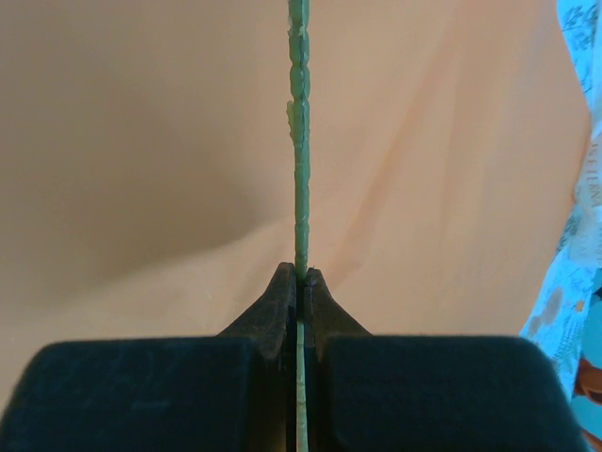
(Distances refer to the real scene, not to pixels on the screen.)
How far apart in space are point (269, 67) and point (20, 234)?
111mm

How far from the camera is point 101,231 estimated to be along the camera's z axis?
0.432 feet

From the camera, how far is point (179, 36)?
0.435 ft

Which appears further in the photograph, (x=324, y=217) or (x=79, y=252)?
(x=324, y=217)

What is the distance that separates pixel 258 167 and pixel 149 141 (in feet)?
0.152

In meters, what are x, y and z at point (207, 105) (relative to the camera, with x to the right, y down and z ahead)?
(-0.035, -0.047, 0.144)

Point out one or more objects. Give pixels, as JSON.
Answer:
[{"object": "thin green stem", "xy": [300, 142]}]

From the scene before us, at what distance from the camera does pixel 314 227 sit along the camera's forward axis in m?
0.187

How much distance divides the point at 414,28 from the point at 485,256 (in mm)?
188

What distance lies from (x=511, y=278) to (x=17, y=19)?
37.5 cm

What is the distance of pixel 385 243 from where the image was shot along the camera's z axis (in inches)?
8.71

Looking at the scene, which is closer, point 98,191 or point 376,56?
point 98,191

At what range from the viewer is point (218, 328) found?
0.550ft

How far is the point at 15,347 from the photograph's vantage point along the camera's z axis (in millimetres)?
124

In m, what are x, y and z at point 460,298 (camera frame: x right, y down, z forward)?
(0.128, 0.057, 0.289)

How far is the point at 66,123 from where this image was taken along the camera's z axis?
11.9 cm

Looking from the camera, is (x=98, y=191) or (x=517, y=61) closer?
(x=98, y=191)

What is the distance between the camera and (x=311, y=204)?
0.600ft
